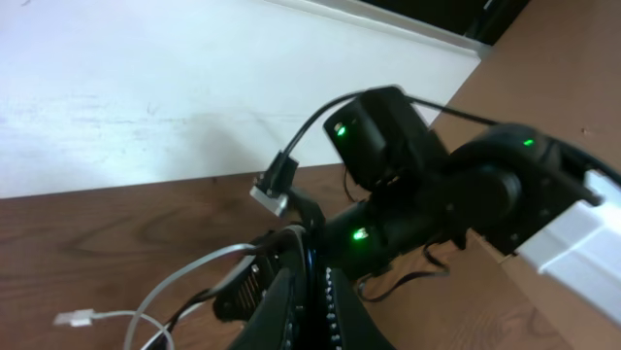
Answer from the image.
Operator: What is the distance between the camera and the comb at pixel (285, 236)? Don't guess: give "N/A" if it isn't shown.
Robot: N/A
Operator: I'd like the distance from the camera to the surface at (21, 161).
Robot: 42.8cm
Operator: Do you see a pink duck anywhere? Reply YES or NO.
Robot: NO
